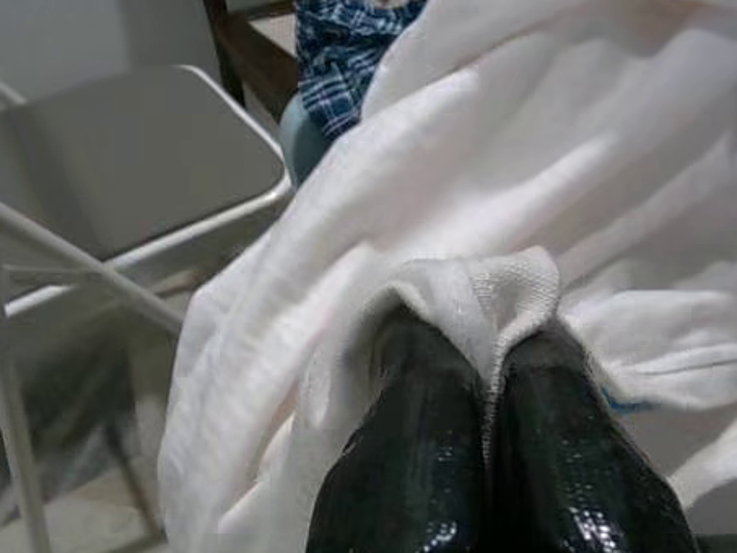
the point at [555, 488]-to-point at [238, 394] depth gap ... 0.155 meters.
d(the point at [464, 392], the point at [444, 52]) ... 0.207 meters.
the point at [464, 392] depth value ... 0.070 meters.
